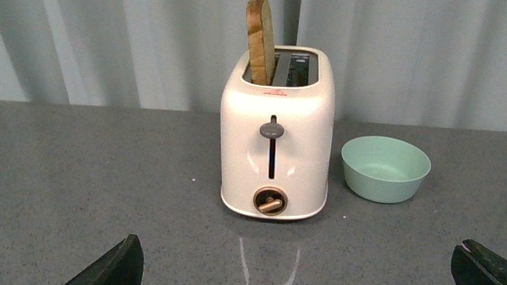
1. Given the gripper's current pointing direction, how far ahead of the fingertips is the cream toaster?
Still 11.0 inches.
